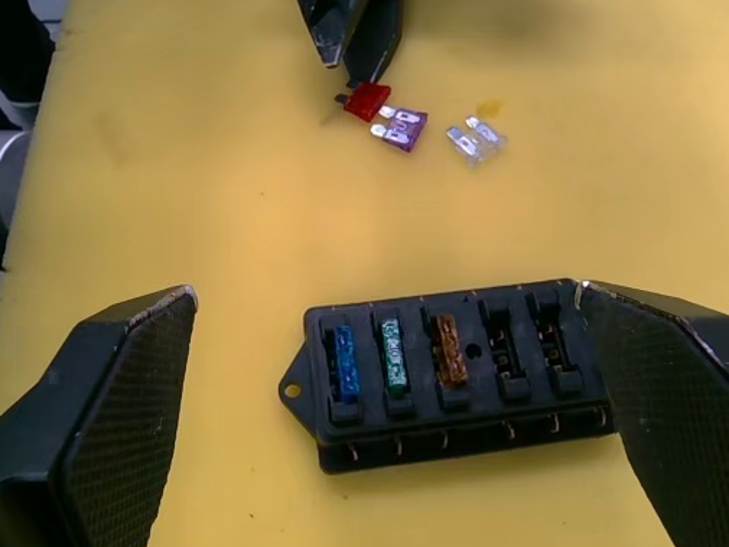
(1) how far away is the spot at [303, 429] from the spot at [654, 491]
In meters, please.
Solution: roughly 0.113 m
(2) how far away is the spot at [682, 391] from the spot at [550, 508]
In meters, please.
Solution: roughly 0.113 m
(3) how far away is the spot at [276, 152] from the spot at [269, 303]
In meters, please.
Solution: roughly 0.062 m
